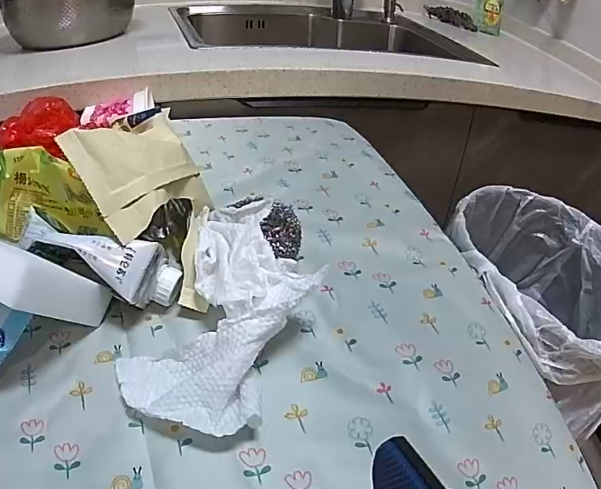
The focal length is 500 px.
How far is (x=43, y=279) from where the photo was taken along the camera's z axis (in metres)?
0.257

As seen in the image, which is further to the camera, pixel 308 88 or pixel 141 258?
pixel 308 88

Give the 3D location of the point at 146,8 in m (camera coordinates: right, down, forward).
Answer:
(-0.313, -0.543, 1.003)

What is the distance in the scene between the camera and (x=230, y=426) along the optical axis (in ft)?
0.854

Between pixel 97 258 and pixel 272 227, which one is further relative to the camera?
pixel 272 227

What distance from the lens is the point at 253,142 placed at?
593 millimetres

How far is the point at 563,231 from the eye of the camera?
566mm

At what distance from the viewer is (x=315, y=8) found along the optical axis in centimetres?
111.6

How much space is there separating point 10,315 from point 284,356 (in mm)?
182

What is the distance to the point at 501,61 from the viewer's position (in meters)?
0.920

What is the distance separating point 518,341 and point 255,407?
226 millimetres

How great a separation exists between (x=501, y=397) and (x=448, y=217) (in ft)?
2.055

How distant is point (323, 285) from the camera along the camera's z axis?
1.284 feet

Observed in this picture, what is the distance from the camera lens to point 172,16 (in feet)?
3.004

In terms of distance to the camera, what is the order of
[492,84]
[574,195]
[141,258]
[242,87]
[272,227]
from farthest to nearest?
[574,195]
[492,84]
[242,87]
[272,227]
[141,258]

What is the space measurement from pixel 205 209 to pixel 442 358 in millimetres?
214

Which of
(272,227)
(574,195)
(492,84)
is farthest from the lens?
(574,195)

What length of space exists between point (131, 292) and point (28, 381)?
0.304ft

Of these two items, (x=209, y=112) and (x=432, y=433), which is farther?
(x=209, y=112)

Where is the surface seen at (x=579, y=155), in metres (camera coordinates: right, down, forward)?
(0.602, -0.197, 0.926)

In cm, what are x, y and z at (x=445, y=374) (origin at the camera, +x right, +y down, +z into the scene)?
(10.5, 8.6, 33.2)

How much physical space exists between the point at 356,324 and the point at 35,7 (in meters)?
0.680

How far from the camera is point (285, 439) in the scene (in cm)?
27.7
